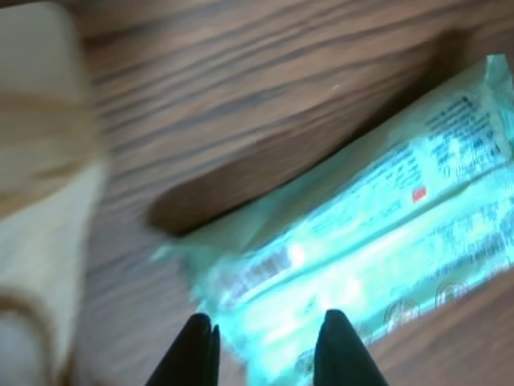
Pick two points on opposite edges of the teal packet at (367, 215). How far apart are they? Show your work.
Actual size ≈ 6.5 cm
Edges: (333, 157), (424, 312)
Apparent size = sqrt((424 - 333)^2 + (312 - 157)^2) = 180 px
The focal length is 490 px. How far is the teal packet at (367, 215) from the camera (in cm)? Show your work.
Distance = focal length * actual size / apparent size = 490 * 6.5 / 180 = 17.7 cm
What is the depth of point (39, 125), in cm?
12.3
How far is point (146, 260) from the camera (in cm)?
16.2
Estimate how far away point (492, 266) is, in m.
0.170
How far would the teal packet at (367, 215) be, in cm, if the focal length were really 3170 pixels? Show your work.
Distance = focal length * actual size / apparent size = 3170 * 6.5 / 180 = 114.5 cm
